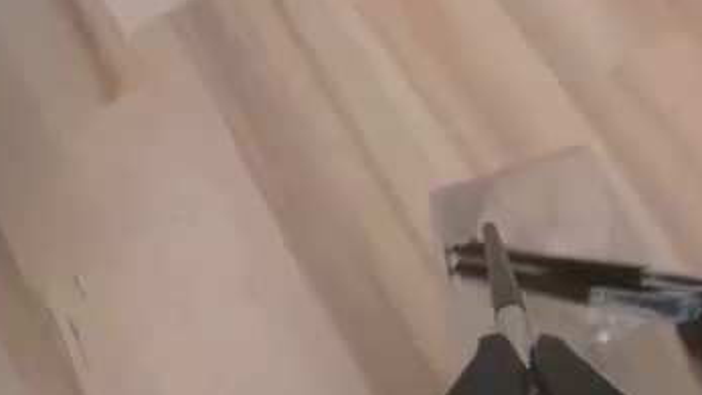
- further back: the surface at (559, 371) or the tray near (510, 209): the tray near (510, 209)
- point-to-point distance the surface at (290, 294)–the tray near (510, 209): 106 mm
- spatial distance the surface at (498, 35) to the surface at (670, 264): 132 mm
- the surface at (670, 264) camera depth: 268 mm
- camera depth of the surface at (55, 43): 352 mm
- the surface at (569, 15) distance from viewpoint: 304 mm
